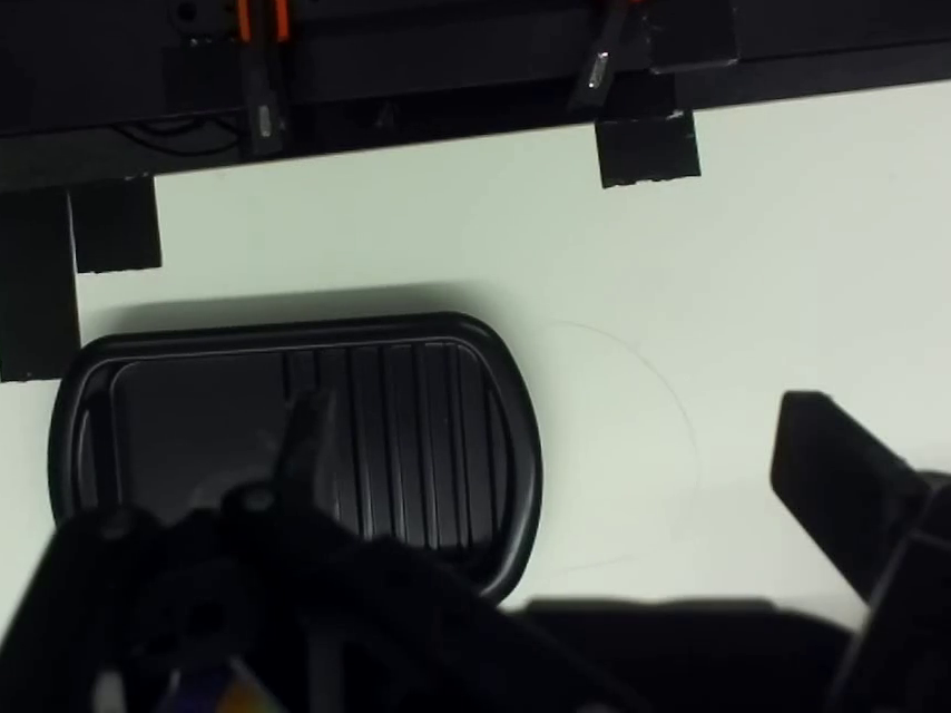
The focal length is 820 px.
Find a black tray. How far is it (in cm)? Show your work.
Location: (174, 399)
Opposite edges: (63, 383), (540, 468)
Size in pixels = √((540 − 63)² + (468 − 383)²) = 485 px
Actual size ≈ 25.7 cm
Depth = focal length × actual size / size in pixels = 820 × 25.7 / 485 = 43.5 cm
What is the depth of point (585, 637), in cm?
9.0
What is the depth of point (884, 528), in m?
0.125
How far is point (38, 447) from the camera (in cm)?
46.9
